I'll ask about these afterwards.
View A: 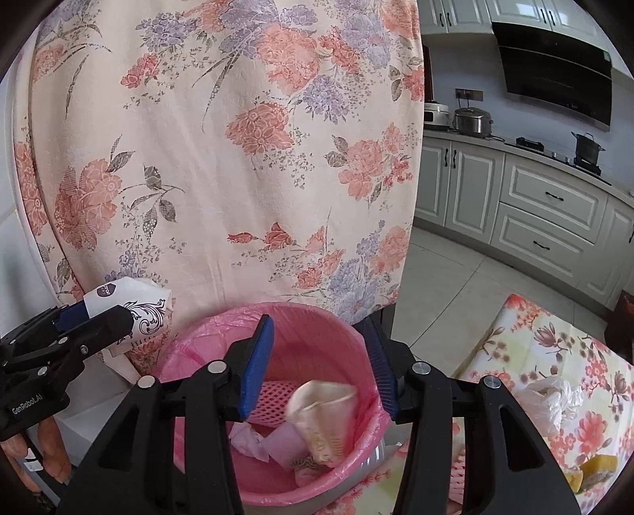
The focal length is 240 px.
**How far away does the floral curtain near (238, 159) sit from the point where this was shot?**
~27.5 cm

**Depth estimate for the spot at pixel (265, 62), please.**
~21.7 cm

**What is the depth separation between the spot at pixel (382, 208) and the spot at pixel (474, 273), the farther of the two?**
~83.1 cm

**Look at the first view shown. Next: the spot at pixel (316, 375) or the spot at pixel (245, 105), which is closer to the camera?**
the spot at pixel (245, 105)

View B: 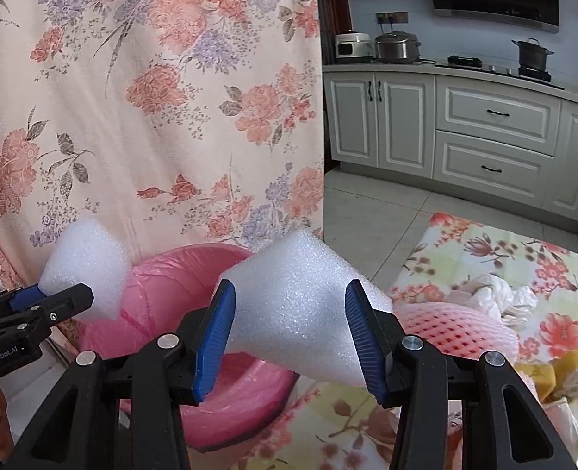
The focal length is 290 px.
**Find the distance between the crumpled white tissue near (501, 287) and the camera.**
~24.1 cm

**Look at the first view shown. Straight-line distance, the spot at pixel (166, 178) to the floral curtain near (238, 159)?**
~9.3 cm

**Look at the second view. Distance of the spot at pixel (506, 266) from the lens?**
~32.4 cm

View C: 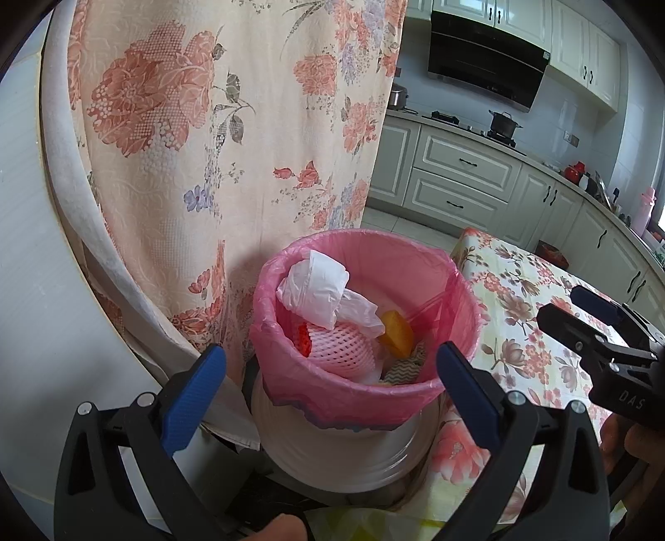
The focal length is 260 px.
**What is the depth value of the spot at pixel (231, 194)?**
~24.8 cm

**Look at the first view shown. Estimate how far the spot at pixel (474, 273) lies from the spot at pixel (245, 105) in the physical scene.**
~152.6 cm

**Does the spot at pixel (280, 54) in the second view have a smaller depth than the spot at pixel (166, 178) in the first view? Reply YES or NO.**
NO

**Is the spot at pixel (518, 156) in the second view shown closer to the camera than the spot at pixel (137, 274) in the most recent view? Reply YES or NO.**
NO

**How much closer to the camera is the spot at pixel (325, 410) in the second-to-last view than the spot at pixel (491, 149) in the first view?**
84.5 cm

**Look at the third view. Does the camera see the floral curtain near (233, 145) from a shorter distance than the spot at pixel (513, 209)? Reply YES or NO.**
YES

